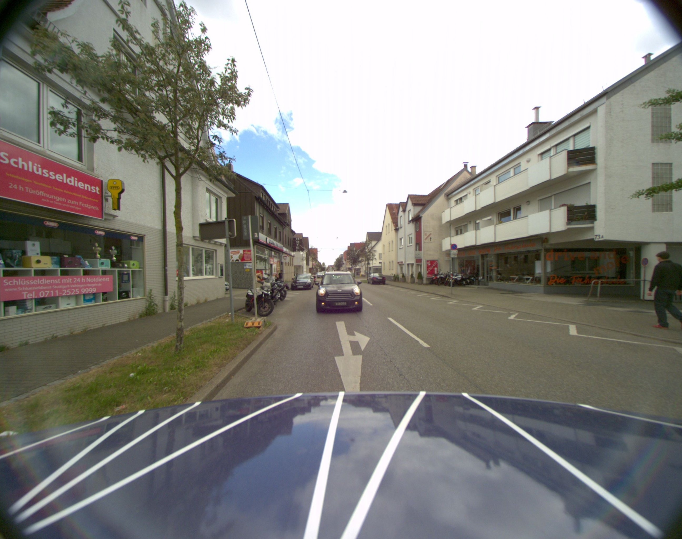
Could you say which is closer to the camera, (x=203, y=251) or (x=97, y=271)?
(x=97, y=271)

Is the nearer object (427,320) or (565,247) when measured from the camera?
(427,320)

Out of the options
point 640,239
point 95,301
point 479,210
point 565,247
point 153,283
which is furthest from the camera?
point 479,210

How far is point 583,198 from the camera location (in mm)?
11953

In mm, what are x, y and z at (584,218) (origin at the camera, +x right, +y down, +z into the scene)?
(11413, -2531, 11273)

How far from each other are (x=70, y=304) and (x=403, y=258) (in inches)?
1184

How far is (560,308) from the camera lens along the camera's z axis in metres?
9.69

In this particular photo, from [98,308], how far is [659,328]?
14.3m

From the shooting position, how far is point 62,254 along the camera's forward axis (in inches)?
331

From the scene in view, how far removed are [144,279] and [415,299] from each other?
12330mm

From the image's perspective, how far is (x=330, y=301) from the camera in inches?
340

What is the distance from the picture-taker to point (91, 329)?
6.08m

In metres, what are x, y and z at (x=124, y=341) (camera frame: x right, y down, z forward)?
(-5.16, 1.63, 5.67)

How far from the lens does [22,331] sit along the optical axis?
15.5 feet

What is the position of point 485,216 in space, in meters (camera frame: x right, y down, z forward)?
(11.56, -4.51, 19.36)

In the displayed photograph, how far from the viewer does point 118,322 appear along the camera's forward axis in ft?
22.6

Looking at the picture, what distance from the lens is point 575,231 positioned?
12258mm

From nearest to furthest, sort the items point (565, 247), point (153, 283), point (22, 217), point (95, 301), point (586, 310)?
point (22, 217) < point (95, 301) < point (153, 283) < point (586, 310) < point (565, 247)

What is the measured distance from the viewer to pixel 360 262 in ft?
229

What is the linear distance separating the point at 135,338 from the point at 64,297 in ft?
5.65

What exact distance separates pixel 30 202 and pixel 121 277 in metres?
3.07

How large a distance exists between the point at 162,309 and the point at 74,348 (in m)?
3.66

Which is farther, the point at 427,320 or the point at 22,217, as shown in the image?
the point at 427,320
